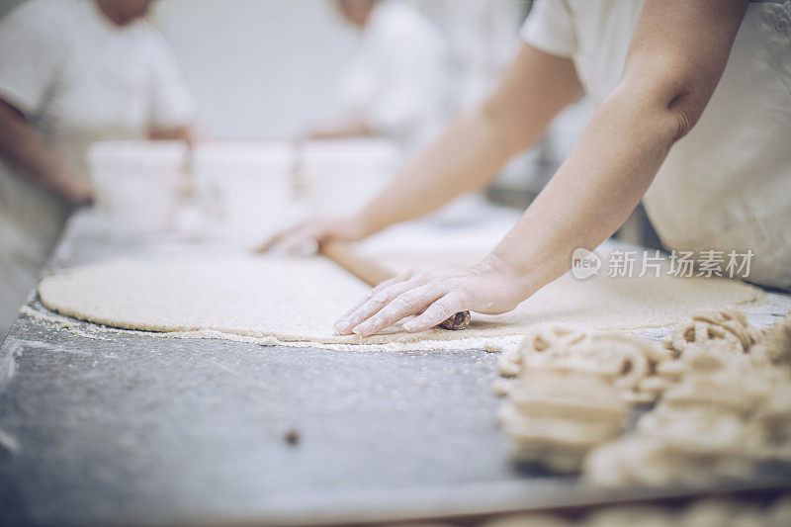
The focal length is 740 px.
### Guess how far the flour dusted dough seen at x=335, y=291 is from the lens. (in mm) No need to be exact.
Maybe 997 millimetres.

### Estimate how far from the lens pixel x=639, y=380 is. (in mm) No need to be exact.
It's about 677 millimetres away.

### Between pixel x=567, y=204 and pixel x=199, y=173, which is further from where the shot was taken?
Farther: pixel x=199, y=173

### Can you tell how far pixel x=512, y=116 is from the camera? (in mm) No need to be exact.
Around 1093 millimetres.

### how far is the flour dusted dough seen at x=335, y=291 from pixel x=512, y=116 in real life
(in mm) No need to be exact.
Just about 372 millimetres.

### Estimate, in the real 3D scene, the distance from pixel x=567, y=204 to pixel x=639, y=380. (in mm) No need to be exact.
Somewhere around 207 millimetres.

